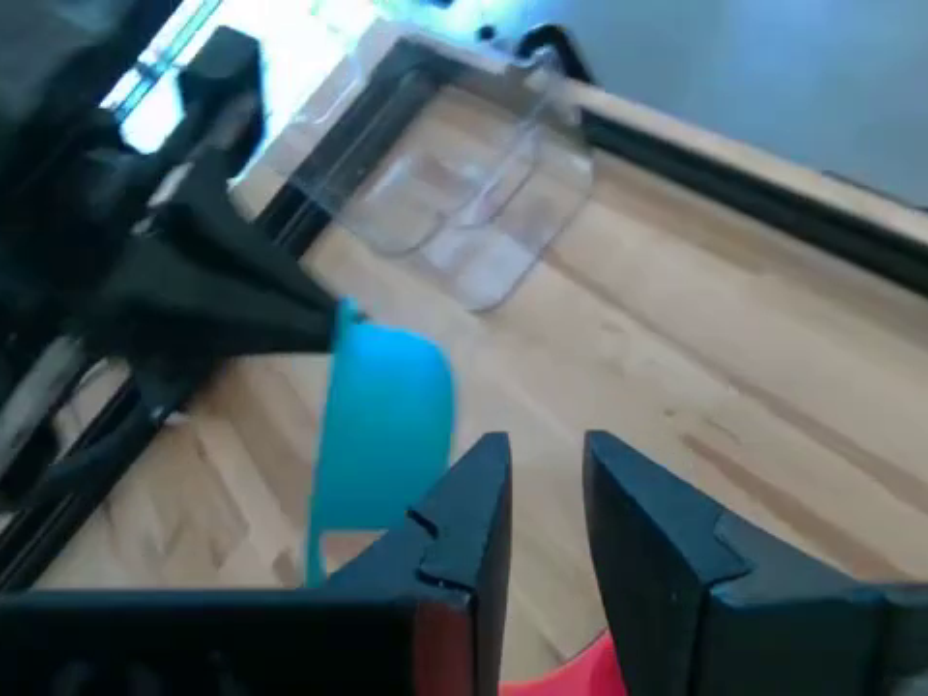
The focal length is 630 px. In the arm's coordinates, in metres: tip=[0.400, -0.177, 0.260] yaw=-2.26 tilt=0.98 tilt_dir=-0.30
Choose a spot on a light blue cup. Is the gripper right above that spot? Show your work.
Light blue cup: pixel (389, 416)
Where the gripper would land: (782, 614)
Error right in the picture ≈ -0.070 m
Error up in the picture ≈ 0.036 m
Picture right, in the arm's axes = (cos(yaw), sin(yaw)) = (cos(-2.26), sin(-2.26)) = (-0.636, -0.772)
Picture up, in the arm's axes = (-sin(yaw), cos(yaw)) = (0.772, -0.636)
Move = error right * picture right + error up * picture up = -0.070 * (-0.636, -0.772) + 0.036 * (0.772, -0.636) = (0.072, 0.031) m
Target = tip + move = (0.400, -0.177) + (0.072, 0.031) = (0.472, -0.146) m
Length of the move = sqrt(0.072^2 + 0.031^2) = 0.078 m
Lined up (within 0.02 m)? 0.078 >= 0.02, so no
